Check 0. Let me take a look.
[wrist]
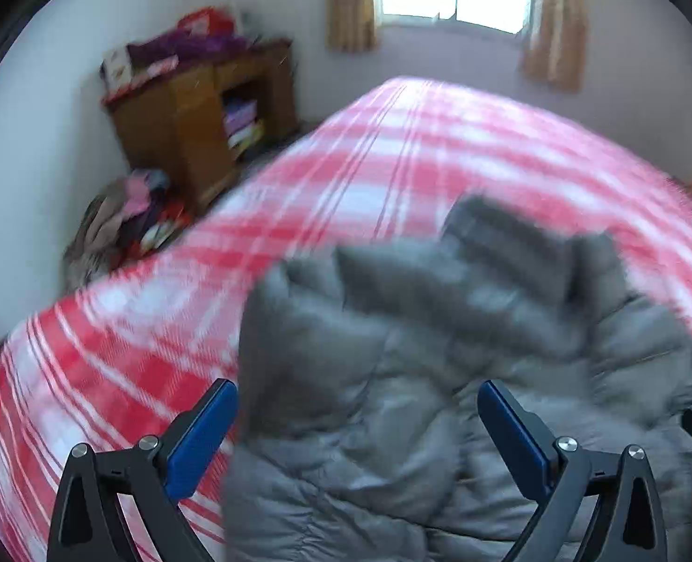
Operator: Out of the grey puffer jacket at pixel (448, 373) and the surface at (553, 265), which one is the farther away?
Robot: the surface at (553, 265)
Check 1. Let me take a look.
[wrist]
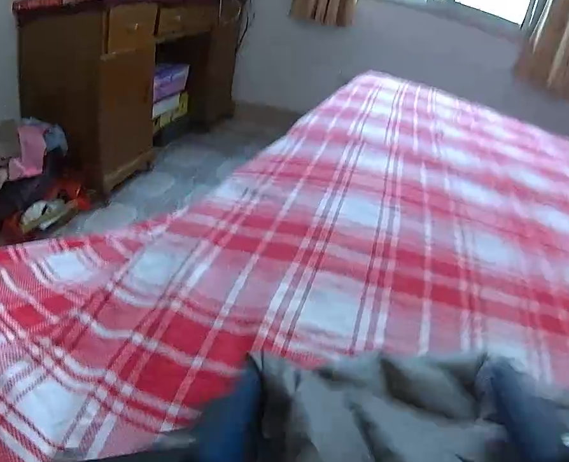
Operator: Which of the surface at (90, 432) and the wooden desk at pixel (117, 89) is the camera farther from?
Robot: the wooden desk at pixel (117, 89)
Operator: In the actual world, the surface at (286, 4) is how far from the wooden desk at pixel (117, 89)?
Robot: about 111.4 cm
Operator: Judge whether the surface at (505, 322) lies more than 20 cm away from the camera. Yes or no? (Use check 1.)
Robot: yes
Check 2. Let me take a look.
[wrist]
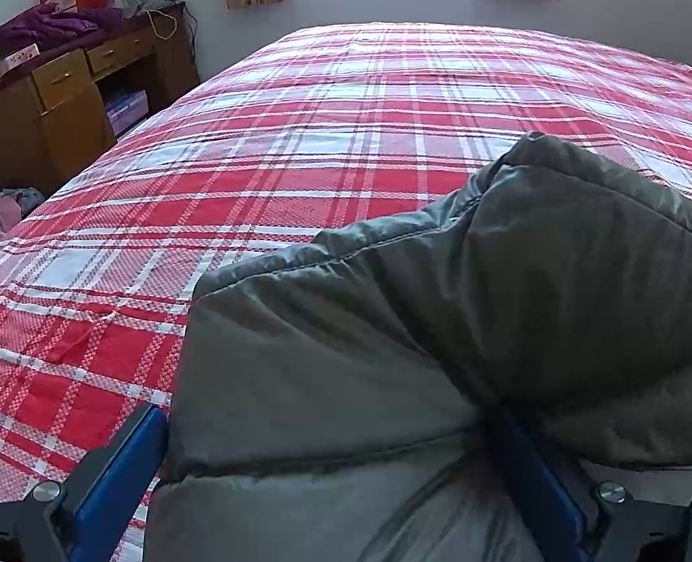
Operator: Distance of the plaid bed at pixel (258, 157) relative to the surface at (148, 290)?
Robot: about 15.9 cm
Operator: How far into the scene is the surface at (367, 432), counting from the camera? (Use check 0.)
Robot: about 11.9 cm
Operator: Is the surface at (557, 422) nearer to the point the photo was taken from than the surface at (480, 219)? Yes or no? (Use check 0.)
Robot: yes
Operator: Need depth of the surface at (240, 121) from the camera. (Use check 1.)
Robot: about 225.3 cm
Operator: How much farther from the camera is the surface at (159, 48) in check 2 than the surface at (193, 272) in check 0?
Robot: 130.2 cm
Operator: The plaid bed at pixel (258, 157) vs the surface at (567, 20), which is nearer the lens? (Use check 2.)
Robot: the plaid bed at pixel (258, 157)
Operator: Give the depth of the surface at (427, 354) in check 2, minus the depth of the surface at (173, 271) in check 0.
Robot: -15.7 cm
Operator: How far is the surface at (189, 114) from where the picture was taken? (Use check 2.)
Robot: about 47.1 cm
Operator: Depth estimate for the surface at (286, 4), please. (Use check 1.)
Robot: about 191.2 cm
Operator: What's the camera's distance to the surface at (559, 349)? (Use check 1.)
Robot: about 31.1 cm
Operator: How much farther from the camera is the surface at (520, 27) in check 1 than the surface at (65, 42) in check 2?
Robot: 56.3 cm
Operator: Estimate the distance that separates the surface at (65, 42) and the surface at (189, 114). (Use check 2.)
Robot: about 120.7 cm
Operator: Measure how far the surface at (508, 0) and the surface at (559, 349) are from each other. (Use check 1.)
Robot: about 205.9 cm
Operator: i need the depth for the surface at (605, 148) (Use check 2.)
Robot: about 30.5 cm
